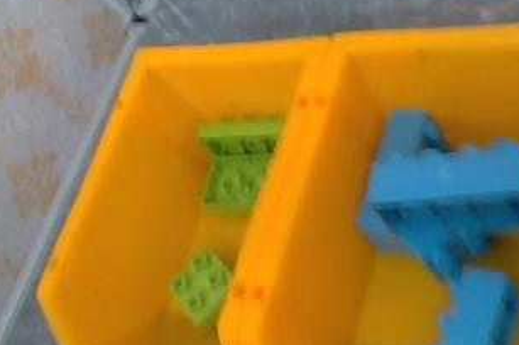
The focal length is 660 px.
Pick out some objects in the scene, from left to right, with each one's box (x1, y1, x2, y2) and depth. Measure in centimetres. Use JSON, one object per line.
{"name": "lime green toy brick", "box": [171, 250, 232, 328], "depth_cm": 34.7}
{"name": "lime green toy brick", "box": [198, 118, 284, 156], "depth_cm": 36.7}
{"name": "lime green toy brick", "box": [203, 154, 272, 215], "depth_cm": 38.1}
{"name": "blue toy brick", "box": [358, 108, 448, 254], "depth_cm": 31.2}

